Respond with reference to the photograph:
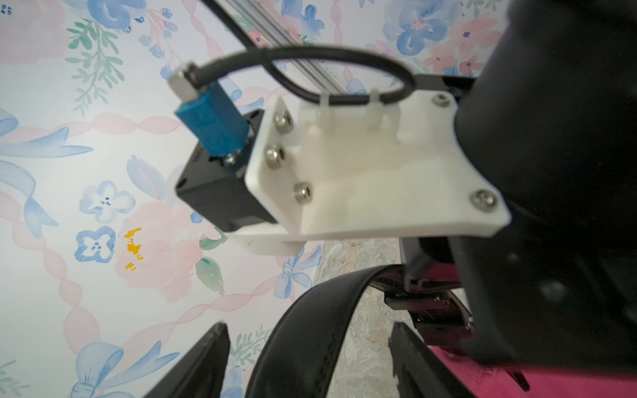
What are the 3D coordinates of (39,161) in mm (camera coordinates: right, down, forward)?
(-464, -59, 363)

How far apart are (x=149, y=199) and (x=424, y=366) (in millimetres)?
529

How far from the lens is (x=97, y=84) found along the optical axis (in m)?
0.415

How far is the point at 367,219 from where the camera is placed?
7.2cm

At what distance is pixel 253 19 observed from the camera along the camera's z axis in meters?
0.590

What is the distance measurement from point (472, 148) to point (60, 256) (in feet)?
1.884

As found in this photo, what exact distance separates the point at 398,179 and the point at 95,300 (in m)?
0.551

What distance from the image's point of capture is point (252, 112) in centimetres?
8.5

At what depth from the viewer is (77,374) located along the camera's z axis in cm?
36.5

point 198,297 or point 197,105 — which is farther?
point 198,297

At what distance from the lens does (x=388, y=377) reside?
0.372 metres

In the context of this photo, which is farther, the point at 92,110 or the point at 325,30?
the point at 325,30

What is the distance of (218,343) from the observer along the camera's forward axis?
0.082 m

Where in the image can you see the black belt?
(307, 330)

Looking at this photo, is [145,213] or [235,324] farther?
[235,324]

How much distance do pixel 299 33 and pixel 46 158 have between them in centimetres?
59.0

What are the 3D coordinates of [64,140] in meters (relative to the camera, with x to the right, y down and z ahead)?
(-0.443, -0.095, 0.383)

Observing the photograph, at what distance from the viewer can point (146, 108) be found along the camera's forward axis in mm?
455
